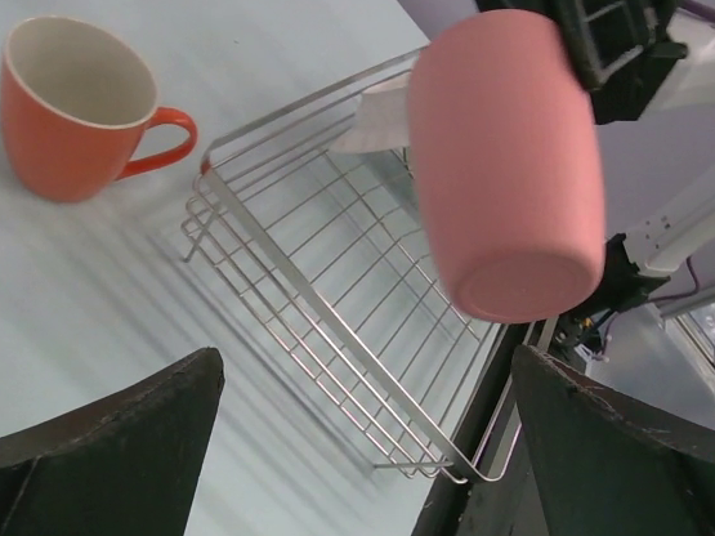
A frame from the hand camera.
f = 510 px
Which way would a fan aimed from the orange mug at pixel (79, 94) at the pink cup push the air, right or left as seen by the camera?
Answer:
right
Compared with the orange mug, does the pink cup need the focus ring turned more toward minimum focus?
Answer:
yes
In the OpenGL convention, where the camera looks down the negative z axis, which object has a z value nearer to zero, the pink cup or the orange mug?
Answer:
the pink cup
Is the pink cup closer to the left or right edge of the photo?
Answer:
right
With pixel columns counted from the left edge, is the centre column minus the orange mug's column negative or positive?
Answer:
positive
